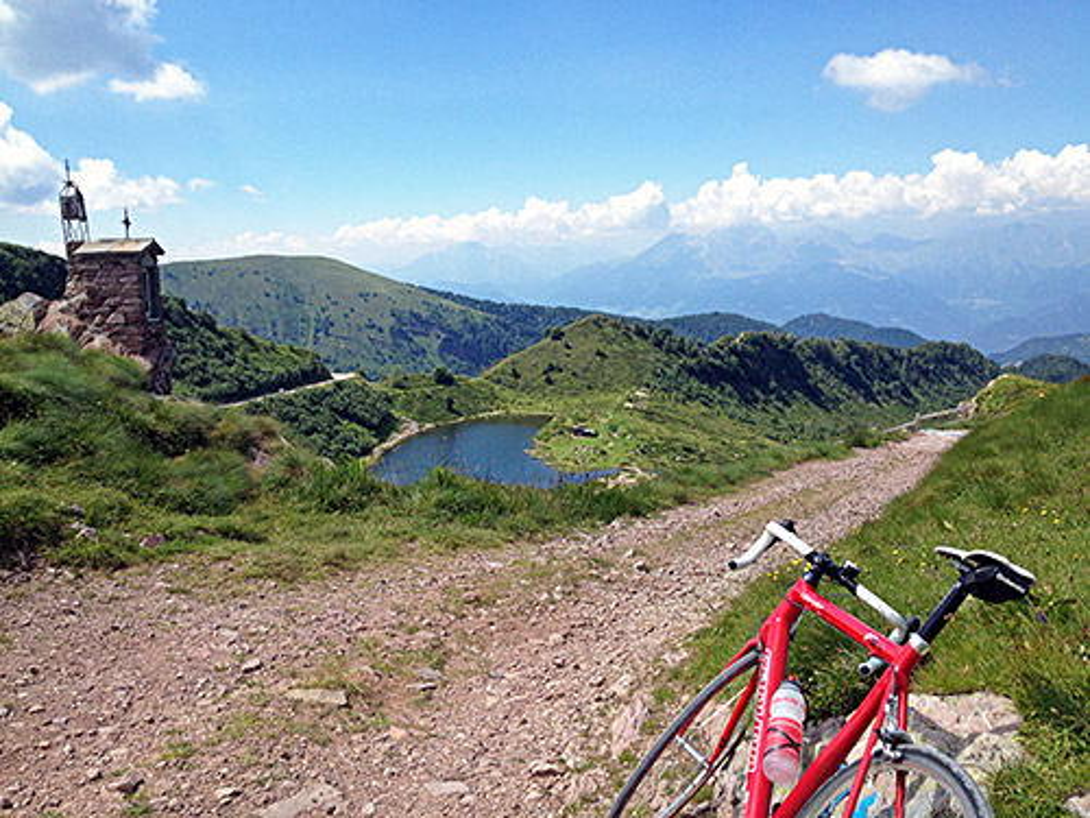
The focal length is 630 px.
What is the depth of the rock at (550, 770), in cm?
492.6
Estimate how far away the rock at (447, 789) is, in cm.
478.5
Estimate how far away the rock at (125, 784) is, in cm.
444.1
